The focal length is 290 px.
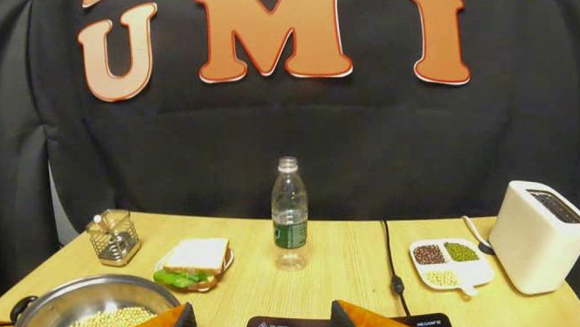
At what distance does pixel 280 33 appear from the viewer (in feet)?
1.87

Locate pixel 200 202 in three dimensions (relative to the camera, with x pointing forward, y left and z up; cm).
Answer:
(73.2, 24.6, -12.0)

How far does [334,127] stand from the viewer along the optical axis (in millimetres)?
635

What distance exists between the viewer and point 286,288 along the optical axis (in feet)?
1.42

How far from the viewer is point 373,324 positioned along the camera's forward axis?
108 mm

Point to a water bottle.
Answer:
[289,212]

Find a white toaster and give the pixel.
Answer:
[537, 236]

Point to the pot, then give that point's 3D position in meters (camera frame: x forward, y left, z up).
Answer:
(81, 302), at (0.281, 0.310, -0.234)

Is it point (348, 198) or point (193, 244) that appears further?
point (348, 198)

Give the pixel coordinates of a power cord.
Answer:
(391, 258)

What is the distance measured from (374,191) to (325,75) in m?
0.34

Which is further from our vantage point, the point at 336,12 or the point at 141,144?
the point at 141,144

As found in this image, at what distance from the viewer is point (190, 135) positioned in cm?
67.0

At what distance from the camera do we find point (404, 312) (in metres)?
0.35

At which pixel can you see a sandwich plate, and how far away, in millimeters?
(192, 260), 440 millimeters

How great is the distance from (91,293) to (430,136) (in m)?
0.78

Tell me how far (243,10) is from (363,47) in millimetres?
291

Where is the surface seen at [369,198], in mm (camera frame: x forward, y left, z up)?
(682, -204, -98)

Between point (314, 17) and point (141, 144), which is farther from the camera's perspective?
point (141, 144)

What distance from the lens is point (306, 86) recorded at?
0.61 m

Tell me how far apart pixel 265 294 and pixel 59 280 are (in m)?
0.43

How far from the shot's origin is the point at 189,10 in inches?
21.94
